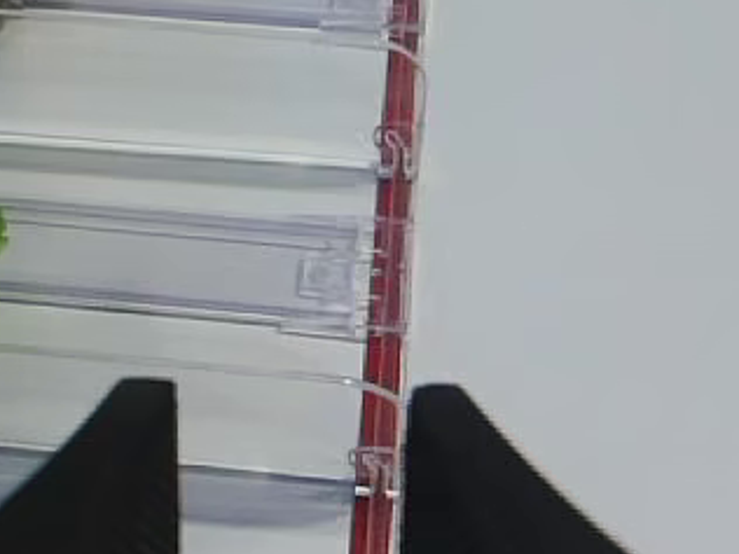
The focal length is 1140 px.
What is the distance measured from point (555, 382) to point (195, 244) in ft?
0.368

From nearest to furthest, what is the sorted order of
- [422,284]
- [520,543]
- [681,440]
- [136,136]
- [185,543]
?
[520,543]
[185,543]
[681,440]
[422,284]
[136,136]

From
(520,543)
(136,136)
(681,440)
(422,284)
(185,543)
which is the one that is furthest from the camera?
(136,136)

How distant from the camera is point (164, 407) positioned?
11.1 cm

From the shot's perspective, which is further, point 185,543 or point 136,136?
point 136,136

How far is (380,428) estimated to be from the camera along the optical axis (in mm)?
311

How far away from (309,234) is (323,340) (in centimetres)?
3.7

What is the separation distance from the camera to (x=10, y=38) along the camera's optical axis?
383mm

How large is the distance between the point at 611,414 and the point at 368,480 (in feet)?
0.229

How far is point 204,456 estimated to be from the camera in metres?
0.304

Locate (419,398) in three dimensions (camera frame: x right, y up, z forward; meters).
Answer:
(0.005, -0.012, 0.116)

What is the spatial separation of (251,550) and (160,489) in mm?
192

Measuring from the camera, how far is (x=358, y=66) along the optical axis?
384 millimetres

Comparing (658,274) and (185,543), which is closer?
(185,543)

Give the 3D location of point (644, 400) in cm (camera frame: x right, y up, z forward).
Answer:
(7.5, -3.4, 32.1)

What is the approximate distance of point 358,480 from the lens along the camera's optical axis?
30.2cm

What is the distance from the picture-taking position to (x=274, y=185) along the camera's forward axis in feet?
1.163

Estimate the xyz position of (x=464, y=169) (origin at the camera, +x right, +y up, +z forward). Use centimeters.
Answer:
(3.0, 3.4, 36.2)

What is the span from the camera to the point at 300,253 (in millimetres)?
341

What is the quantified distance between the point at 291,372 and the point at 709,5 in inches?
8.25

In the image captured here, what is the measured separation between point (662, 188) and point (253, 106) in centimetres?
13.3

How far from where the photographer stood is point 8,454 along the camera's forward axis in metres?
0.301

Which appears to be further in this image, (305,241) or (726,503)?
(305,241)
